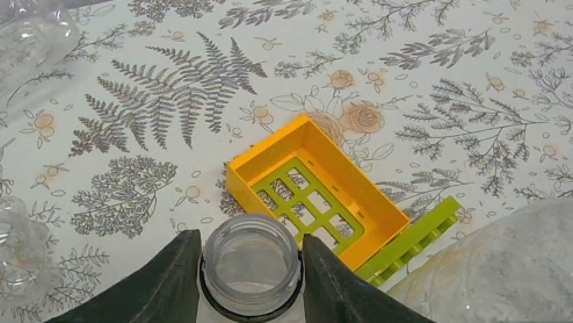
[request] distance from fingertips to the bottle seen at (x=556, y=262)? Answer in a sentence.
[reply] It's 84 mm.
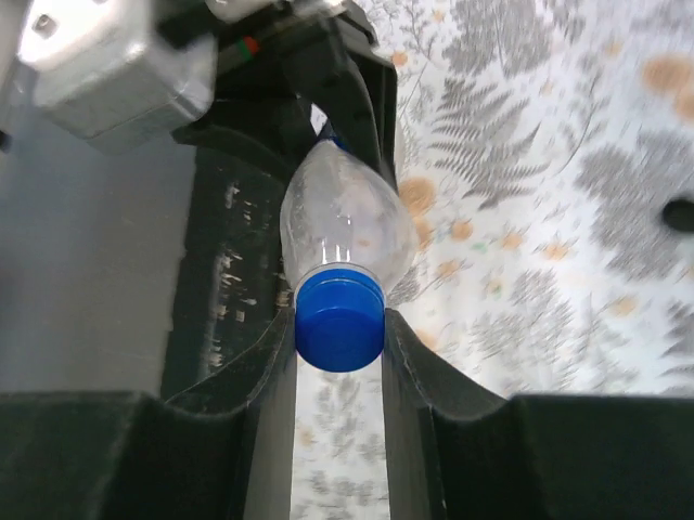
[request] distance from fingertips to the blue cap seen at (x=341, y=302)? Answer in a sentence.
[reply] It's 19 mm.
